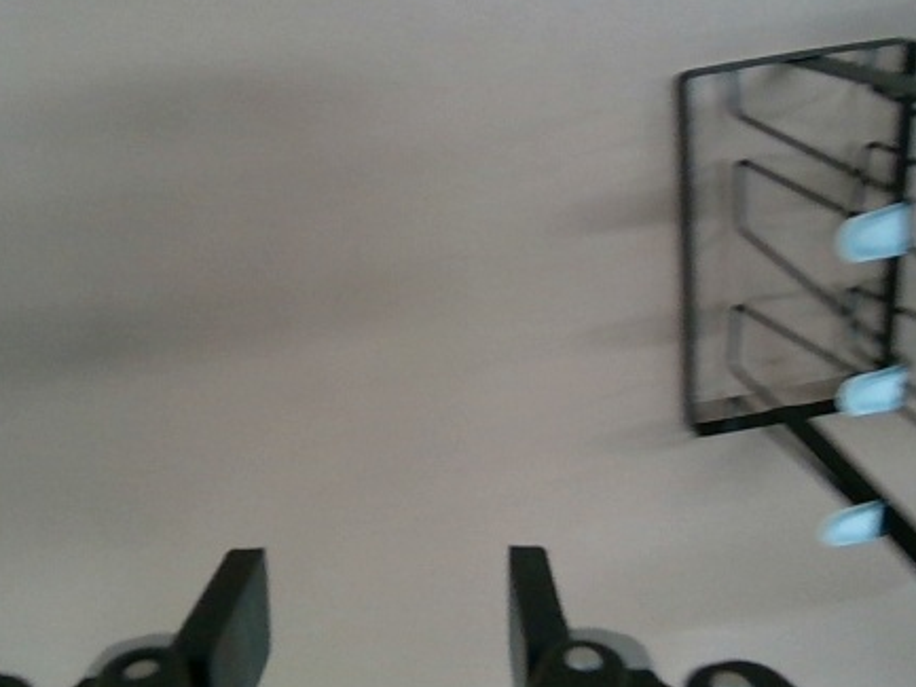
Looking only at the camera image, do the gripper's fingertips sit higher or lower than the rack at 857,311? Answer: lower
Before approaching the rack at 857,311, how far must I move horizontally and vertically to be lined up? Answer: right 26.5 cm / up 1.3 cm
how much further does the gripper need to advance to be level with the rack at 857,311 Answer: approximately 33.7 cm
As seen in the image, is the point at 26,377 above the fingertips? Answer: yes
